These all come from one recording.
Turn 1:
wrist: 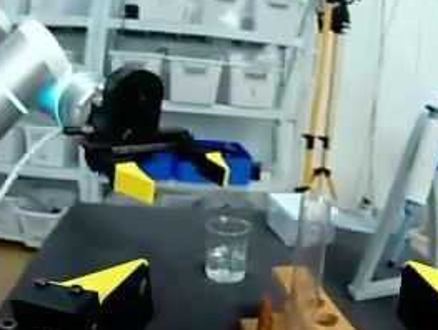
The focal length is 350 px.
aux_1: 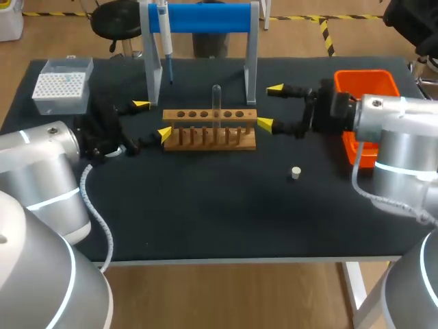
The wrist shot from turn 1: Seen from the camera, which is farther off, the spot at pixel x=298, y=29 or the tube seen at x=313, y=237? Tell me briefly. I think the spot at pixel x=298, y=29.
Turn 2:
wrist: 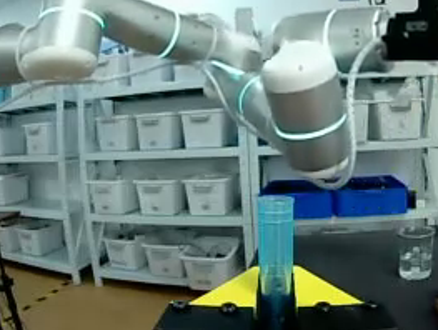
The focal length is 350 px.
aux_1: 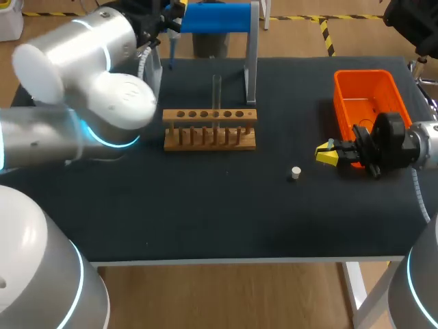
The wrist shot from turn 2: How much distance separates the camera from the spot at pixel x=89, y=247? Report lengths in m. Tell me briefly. Around 2.63m.
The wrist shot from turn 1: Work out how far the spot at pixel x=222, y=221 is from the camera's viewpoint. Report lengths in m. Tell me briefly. 0.52m from the camera.
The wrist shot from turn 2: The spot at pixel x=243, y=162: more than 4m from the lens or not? no
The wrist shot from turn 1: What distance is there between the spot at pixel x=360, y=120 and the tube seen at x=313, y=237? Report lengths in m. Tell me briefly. Roughly 2.60m in a straight line.
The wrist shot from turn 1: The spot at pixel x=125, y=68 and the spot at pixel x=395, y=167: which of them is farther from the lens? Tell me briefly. The spot at pixel x=395, y=167, by depth.
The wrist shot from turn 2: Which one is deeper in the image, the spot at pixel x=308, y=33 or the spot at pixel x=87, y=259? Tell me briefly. The farther one is the spot at pixel x=87, y=259.
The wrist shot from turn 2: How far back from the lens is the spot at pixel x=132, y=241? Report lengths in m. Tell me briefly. It's roughly 2.39m from the lens.
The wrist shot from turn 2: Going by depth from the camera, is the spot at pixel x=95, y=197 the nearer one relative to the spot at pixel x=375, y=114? no
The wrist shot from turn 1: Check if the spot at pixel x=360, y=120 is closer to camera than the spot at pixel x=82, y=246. no
